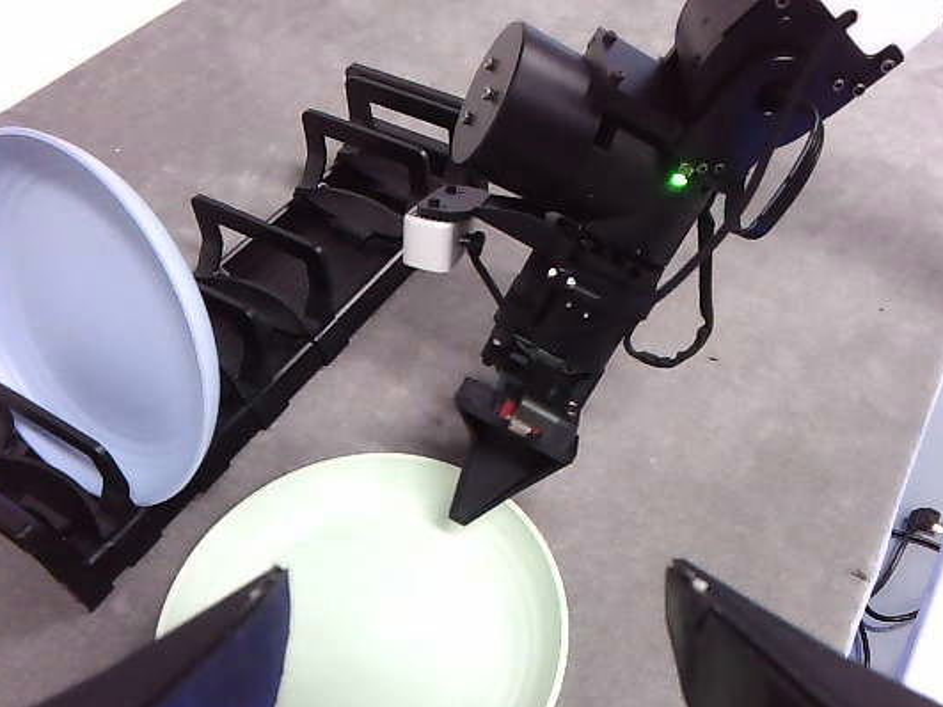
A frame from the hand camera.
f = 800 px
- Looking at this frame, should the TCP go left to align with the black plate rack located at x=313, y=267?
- Yes
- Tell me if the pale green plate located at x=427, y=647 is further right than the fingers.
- No
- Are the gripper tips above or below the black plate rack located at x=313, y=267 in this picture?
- Below
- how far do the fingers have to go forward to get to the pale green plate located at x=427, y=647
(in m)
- 0.226 m
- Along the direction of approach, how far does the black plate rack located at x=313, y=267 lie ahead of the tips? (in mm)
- 381 mm
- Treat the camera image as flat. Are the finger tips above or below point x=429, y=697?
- Above
